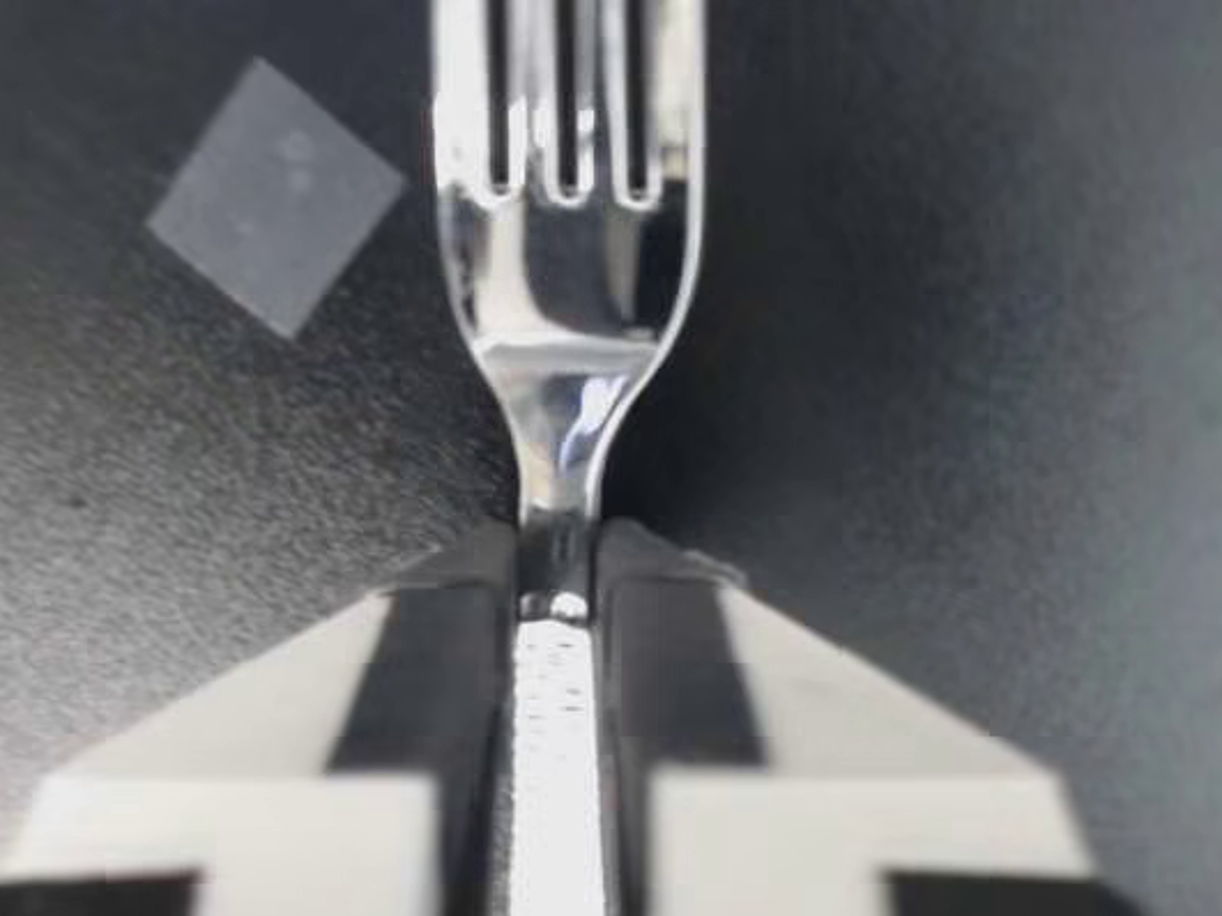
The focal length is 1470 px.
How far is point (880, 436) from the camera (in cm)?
15.4
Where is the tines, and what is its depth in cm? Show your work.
Position in the image: (521, 93)
Edges: (436, 104), (700, 104)
Size in the image = 700 - 436 = 264 px
Physical size ≈ 2.3 cm
Distance = focal length · physical size / size in the image = 1470 · 2.3 / 264 = 12.8 cm
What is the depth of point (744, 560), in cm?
16.1
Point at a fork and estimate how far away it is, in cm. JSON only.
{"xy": [560, 256], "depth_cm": 13.0}
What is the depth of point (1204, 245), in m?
0.143
